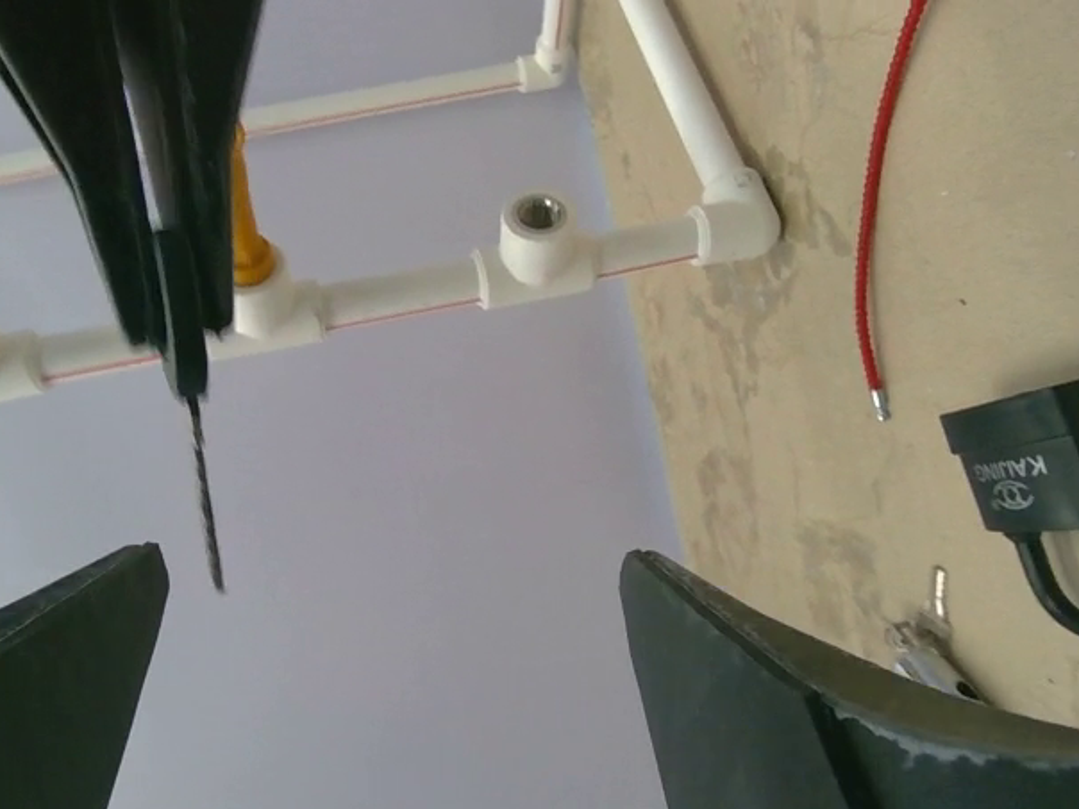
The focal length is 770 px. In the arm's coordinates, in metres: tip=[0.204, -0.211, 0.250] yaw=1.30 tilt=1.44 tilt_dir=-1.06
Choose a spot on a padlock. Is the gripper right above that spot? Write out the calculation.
Padlock: pixel (1058, 488)
Going straight down, the gripper lands: right of the picture
Offset right in the picture: about 0.035 m (measured in the arm's xy plane; from this camera angle, the point appears left of the landing spot)
Offset up in the picture: about -0.098 m
Picture right, in the arm's axes = (cos(yaw), sin(yaw)) = (cos(1.30), sin(1.30)) = (0.267, 0.964)
Picture up, in the arm's axes = (-sin(yaw), cos(yaw)) = (-0.964, 0.267)
Move = offset right * picture right + offset up * picture up = 0.035 * (0.267, 0.964) + (-0.098) * (-0.964, 0.267) = (0.104, 0.008) m
Target = tip + move = (0.204, -0.211) + (0.104, 0.008) = (0.308, -0.203) m
Distance to move = sqrt(0.104^2 + 0.008^2) = 0.104 m
Lined up (within 0.02 m)? 0.104 >= 0.02, so no
